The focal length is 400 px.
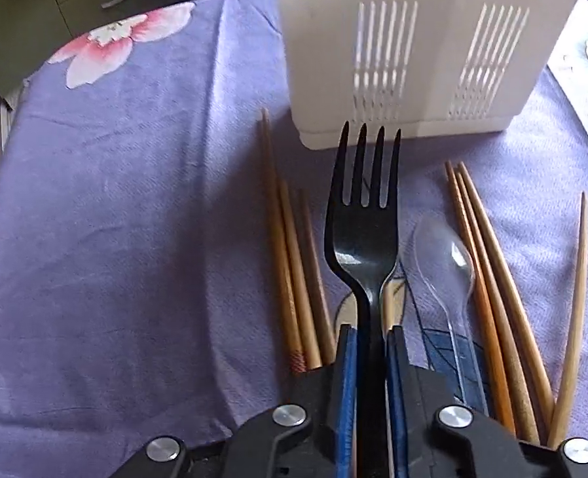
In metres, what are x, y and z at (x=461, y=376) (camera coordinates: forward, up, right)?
(0.164, -0.063, 0.074)

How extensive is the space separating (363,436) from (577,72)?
318 mm

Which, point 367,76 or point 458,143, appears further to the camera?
point 458,143

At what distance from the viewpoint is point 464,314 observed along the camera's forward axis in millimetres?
176

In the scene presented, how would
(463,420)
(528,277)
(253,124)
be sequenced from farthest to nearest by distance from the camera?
(253,124) > (528,277) > (463,420)

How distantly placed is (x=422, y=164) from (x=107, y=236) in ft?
0.606

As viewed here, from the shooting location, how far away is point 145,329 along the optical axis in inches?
7.47

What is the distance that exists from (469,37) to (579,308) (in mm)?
144

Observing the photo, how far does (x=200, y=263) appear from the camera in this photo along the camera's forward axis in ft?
0.663

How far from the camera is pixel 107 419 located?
6.73 inches

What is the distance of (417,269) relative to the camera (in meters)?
0.189

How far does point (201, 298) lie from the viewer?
194mm

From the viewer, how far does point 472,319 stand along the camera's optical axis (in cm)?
17.5

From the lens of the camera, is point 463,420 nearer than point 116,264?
Yes

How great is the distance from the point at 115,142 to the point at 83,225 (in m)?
0.062

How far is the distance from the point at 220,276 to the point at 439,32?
0.501 ft

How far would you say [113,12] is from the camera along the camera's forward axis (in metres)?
1.413

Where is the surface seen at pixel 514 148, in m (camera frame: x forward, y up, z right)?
(0.215, 0.056, 0.133)

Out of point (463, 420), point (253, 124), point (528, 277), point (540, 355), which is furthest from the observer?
point (253, 124)

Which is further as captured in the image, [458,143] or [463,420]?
[458,143]

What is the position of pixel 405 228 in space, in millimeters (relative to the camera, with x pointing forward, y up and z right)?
(200, 6, 57)

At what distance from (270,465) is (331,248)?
0.293 ft

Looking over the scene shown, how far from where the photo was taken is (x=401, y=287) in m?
0.186
